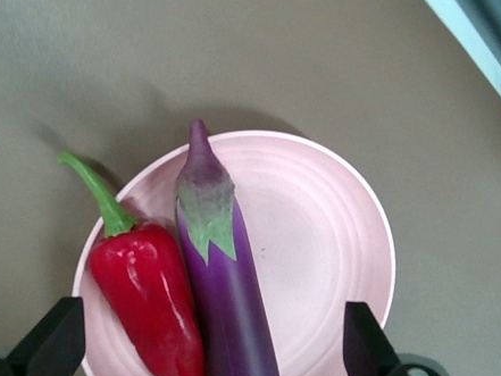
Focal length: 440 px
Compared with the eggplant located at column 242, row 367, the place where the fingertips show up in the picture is higher.
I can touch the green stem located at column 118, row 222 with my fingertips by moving 2 in to the left, 1 in up and 2 in forward.
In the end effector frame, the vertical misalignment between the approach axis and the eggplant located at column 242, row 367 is 2 in down.
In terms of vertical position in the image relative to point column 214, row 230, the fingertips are further down.
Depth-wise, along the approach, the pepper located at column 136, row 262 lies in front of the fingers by 2 in.
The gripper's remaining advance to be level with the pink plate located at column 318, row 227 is 5 in.
